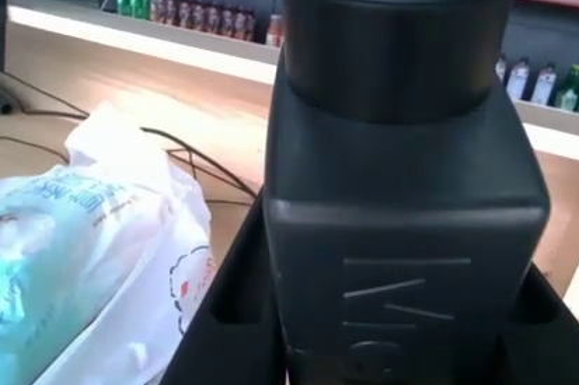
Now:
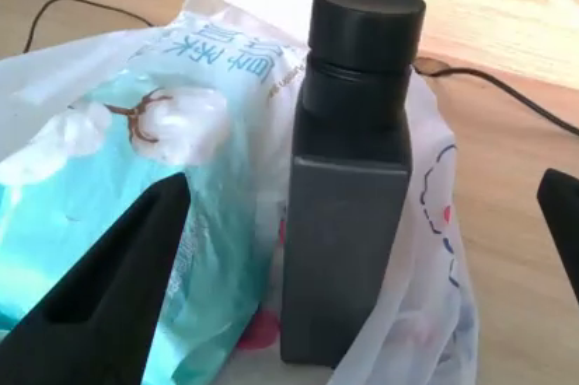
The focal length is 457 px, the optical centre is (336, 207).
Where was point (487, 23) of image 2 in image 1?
hidden
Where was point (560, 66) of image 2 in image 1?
hidden
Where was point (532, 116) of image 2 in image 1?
hidden
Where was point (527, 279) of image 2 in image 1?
hidden
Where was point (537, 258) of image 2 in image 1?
hidden
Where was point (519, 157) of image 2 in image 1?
hidden
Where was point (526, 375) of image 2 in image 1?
out of view
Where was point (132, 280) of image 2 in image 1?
on the gripper
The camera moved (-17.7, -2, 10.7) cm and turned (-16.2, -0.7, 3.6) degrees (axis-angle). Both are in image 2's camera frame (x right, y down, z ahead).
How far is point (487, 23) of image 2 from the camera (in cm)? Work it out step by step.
Match in image 1: hidden, so can't triangulate
Depth ≈ 46.8 cm
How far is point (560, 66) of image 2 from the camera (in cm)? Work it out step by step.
Match in image 1: hidden, so can't triangulate
Depth ≈ 46.6 cm
